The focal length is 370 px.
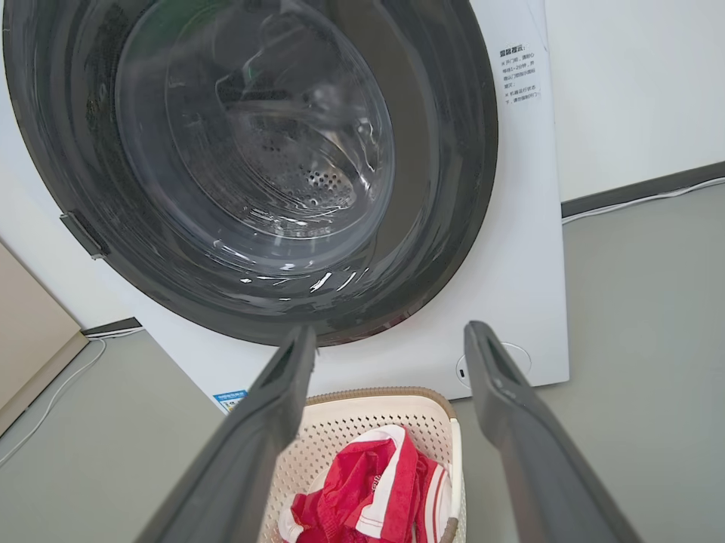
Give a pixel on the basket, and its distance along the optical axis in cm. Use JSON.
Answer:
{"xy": [362, 418], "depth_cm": 51.2}

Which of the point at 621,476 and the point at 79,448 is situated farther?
the point at 79,448

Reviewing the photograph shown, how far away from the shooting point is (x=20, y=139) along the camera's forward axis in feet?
1.352

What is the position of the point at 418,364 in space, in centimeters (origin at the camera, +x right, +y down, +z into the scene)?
(8.5, 14.1, 55.0)

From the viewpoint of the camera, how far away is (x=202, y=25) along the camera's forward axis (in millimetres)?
345

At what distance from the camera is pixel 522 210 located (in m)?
0.404

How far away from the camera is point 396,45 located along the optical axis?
0.317 meters

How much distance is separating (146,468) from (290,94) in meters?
0.786

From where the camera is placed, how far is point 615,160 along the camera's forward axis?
89.6cm

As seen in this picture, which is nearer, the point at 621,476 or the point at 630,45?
the point at 621,476

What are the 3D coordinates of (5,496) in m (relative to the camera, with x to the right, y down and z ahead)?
(-0.847, 0.532, 0.838)

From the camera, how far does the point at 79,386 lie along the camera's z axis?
1159 millimetres

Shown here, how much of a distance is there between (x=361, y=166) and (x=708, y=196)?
0.955 meters

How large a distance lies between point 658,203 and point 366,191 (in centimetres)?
89.5

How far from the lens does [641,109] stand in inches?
32.94

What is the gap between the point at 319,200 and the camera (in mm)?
432

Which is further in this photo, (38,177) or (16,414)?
(16,414)

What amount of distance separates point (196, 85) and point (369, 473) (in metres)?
0.502
